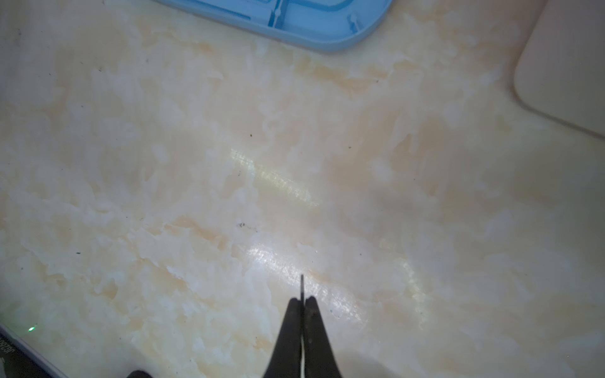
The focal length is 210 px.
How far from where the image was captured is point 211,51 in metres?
0.16

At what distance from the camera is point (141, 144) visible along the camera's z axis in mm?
178

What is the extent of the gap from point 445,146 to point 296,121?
98 mm

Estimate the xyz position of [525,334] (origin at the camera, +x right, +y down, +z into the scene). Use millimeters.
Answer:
(144, 87, 134)

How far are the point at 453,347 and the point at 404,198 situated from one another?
101mm

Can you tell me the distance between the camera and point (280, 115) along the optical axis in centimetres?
15.3

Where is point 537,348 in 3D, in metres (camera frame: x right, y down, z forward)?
(0.151, 0.095, 0.134)

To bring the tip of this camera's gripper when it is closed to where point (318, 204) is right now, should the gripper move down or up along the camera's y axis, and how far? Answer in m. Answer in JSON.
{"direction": "up", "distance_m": 0.040}

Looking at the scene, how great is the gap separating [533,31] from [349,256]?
0.16 meters

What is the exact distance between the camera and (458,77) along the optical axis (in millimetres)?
129

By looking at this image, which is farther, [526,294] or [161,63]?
[161,63]

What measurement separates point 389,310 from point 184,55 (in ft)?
0.77

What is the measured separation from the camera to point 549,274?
12.9 centimetres

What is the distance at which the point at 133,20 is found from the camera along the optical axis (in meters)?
0.17

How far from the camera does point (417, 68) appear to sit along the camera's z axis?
0.13 meters

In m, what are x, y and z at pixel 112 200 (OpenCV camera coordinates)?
(-0.168, 0.009, 0.189)

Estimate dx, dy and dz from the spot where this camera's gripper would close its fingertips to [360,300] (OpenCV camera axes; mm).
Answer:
(44, 25, 59)

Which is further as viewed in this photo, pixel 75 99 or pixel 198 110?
pixel 75 99

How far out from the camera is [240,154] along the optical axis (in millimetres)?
161

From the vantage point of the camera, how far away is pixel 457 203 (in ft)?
0.44

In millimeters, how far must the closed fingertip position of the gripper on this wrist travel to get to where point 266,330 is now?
99

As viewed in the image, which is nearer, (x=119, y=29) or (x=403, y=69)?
(x=403, y=69)

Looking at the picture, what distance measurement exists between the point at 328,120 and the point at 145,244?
0.606 ft

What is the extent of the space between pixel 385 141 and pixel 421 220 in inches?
2.15

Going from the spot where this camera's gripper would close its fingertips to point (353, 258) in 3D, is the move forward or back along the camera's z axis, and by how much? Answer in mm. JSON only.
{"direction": "forward", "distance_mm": 57}
